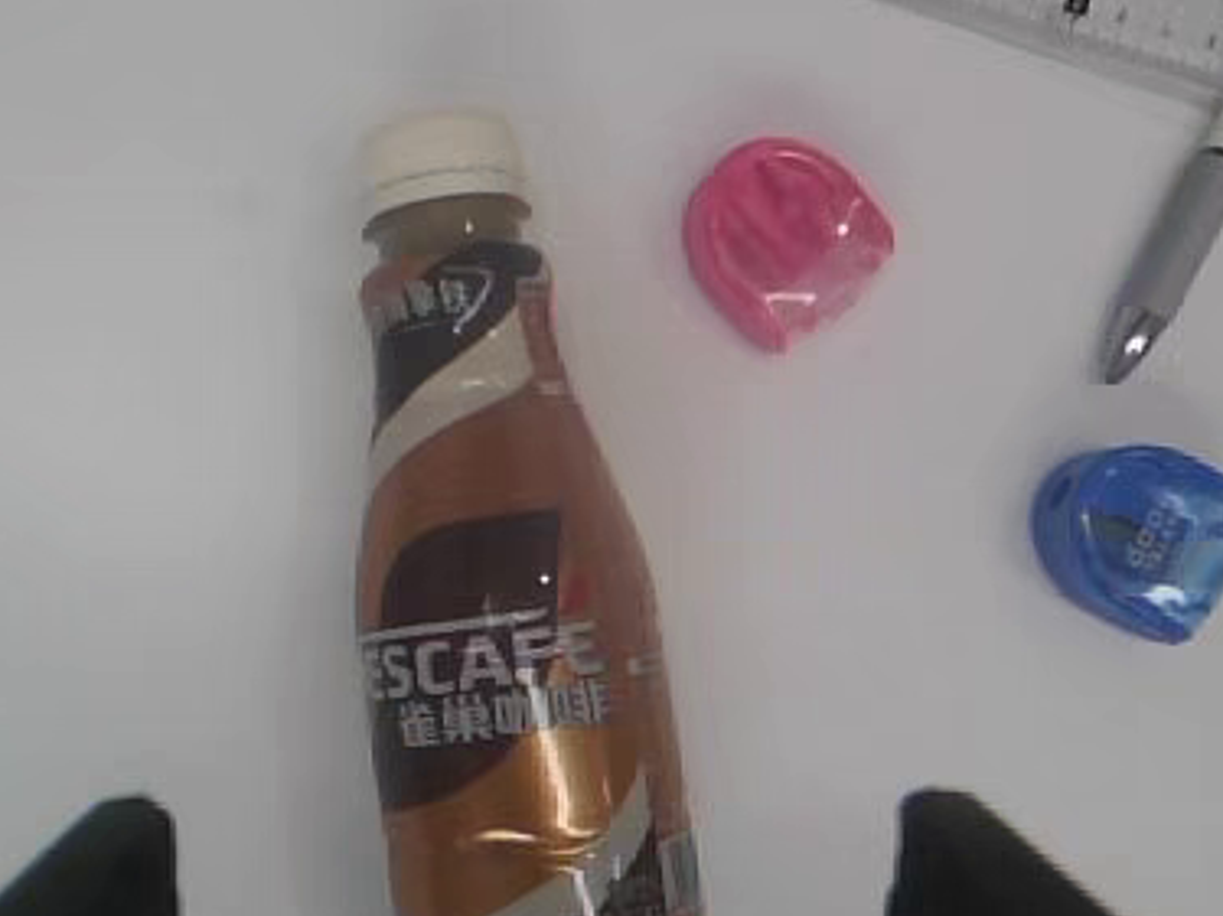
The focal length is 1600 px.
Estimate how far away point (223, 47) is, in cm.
33.7
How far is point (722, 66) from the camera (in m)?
0.35
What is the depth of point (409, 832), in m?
0.29
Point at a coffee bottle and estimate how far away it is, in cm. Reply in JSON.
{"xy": [507, 705], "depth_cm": 27.8}
